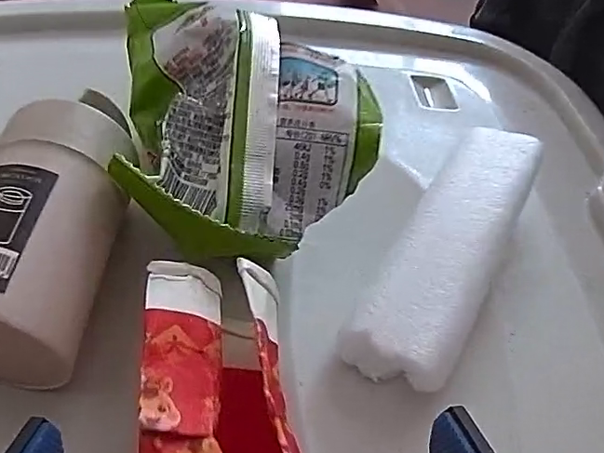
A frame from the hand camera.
Question: What width must the gripper clear to close on the green snack bag?
(A) 16.5 centimetres (B) 1.7 centimetres (C) 3.6 centimetres (D) 7.7 centimetres
Answer: (D) 7.7 centimetres

Question: the depth at the green snack bag?
(A) 8.5 centimetres (B) 4.4 centimetres (C) 16.3 centimetres
Answer: (C) 16.3 centimetres

